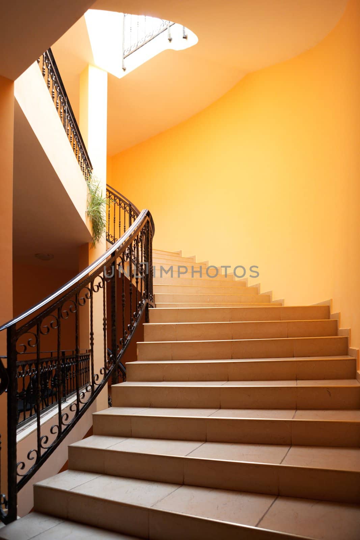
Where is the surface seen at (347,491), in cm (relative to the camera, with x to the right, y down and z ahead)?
(85, 113, 213)

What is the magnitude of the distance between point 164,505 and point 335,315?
2.90 meters

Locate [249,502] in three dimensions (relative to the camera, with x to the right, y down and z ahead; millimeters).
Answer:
(364, 1214, 2193)

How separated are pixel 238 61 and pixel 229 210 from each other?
250 centimetres

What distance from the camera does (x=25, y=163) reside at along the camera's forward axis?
14.5ft

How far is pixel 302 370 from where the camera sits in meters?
3.32

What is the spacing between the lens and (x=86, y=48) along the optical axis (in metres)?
7.40

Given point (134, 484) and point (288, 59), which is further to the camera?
point (288, 59)

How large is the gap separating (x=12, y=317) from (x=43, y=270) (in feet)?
25.4

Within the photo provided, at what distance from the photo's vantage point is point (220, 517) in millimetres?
2043

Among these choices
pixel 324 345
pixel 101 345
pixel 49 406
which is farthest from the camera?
pixel 101 345

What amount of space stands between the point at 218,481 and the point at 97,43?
7740 mm

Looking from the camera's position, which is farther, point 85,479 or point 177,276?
point 177,276

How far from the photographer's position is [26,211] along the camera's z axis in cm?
594

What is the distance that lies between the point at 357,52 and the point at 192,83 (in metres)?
4.56

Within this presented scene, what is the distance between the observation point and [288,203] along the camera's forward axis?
625cm

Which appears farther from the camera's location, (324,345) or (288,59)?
(288,59)

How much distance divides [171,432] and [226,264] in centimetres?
508

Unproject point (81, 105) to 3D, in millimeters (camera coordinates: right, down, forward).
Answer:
(-1845, -3087, 7848)

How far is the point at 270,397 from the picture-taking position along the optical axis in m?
3.02

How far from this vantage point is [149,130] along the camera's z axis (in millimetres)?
9773

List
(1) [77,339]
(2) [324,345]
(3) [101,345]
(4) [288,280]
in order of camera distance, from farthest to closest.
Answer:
(3) [101,345], (4) [288,280], (2) [324,345], (1) [77,339]

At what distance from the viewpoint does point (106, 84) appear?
25.8ft
